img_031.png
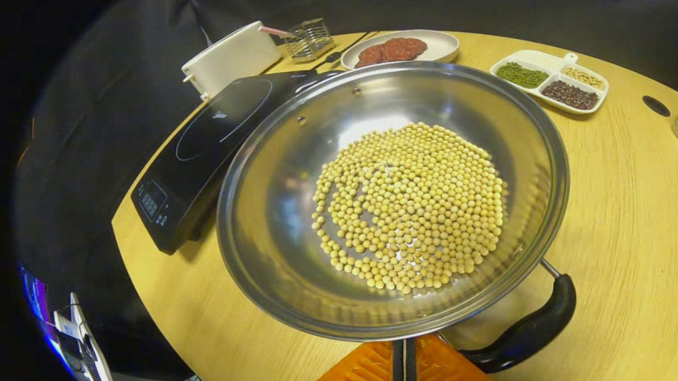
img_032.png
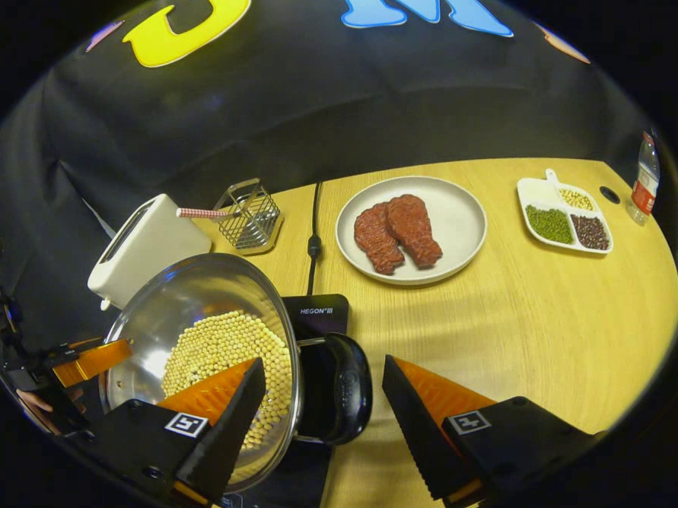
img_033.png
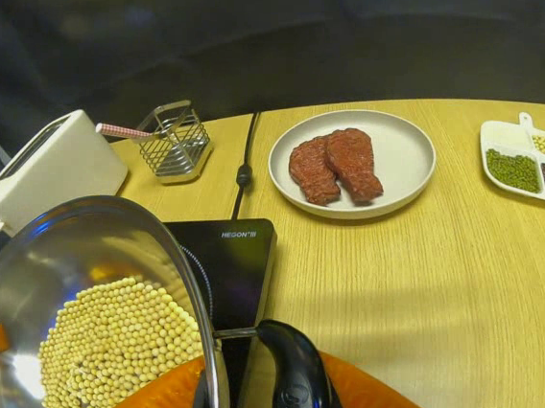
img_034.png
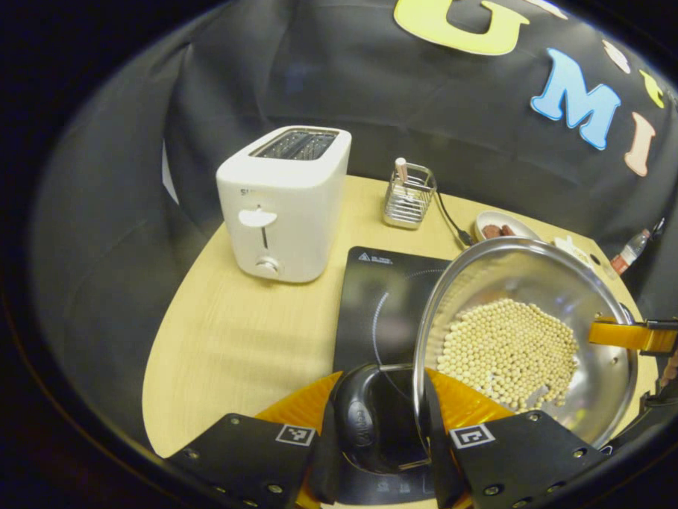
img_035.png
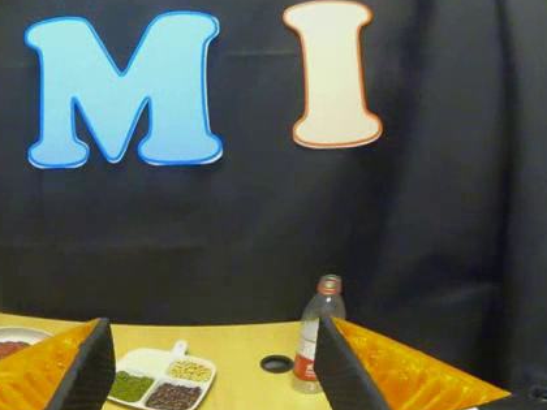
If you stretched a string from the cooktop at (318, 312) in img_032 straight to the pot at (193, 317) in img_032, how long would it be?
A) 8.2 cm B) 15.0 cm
B

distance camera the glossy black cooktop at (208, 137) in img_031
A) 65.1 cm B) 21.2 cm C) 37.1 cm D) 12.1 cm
C

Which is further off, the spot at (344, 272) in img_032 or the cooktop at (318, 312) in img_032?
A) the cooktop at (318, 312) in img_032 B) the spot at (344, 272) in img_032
B

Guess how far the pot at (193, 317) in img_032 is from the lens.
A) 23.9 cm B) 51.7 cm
A

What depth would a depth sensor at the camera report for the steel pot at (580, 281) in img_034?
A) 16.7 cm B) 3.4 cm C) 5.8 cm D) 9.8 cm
A

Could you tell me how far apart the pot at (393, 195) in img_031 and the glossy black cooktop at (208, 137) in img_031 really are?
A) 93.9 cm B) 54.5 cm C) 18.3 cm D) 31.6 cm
D

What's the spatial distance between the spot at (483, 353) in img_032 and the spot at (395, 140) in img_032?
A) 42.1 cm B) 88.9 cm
A

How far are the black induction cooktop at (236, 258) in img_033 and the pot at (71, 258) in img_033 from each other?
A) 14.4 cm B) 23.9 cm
A

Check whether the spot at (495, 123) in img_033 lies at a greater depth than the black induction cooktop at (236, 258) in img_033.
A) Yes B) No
A

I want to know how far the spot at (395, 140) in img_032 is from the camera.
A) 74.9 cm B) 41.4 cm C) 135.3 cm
B

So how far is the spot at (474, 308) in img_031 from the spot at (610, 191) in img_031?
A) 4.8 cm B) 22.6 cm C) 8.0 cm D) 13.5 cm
B

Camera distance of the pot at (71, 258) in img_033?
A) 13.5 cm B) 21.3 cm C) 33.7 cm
B

